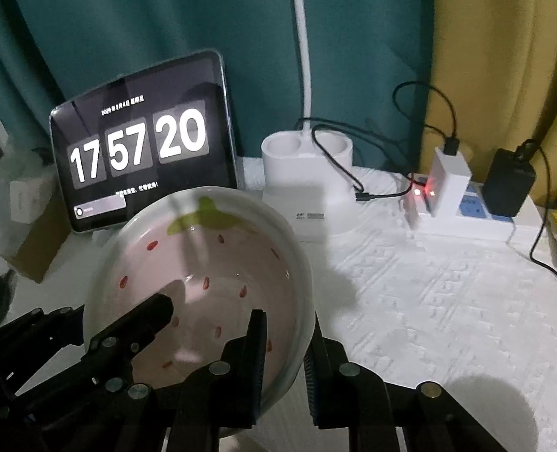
### Please compare the cloth at <459, 310> and the white bowl at <216, 267> and say which is nearer to the camera.
The white bowl.

### is the camera less than 6.7 cm away from the spot at pixel <121, 308>
No.

### I need to know: is the spot at pixel <427, 85> over 40 cm from the camera?
No.

